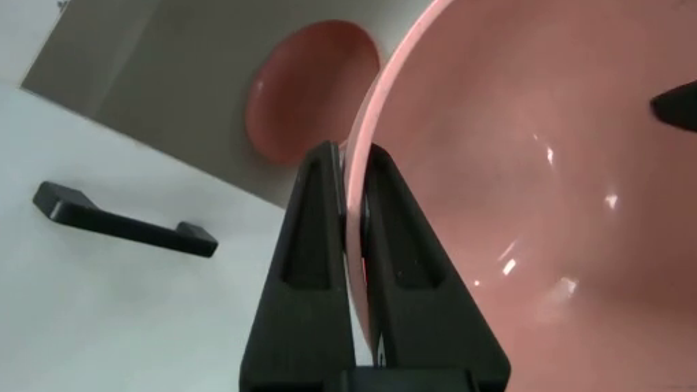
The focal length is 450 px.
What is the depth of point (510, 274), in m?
0.176
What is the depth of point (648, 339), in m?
0.157
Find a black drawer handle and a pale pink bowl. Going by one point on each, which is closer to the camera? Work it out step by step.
Black drawer handle: at (67, 207), depth ≈ 21.2 cm
Pale pink bowl: at (588, 203), depth ≈ 17.2 cm
Compare the depths: 17.2 < 21.2
Answer: pale pink bowl
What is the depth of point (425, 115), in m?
0.156
